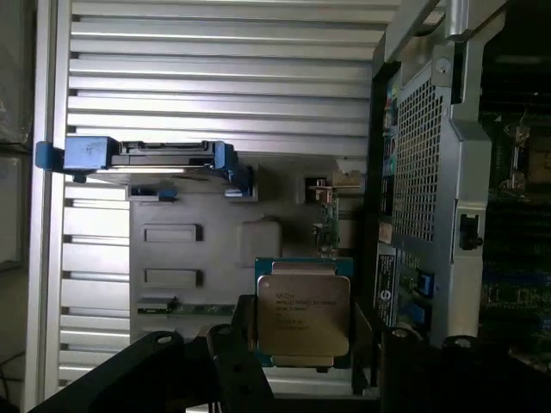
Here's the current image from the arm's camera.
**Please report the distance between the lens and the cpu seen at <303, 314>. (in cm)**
~13.9 centimeters

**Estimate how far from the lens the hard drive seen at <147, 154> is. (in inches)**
~8.1 inches

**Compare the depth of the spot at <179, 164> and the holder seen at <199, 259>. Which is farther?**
The holder seen at <199, 259>

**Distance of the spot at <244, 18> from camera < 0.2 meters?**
Nope

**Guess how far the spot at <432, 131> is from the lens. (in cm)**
~21.9 centimeters

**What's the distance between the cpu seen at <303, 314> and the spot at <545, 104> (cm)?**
~34.8 centimeters

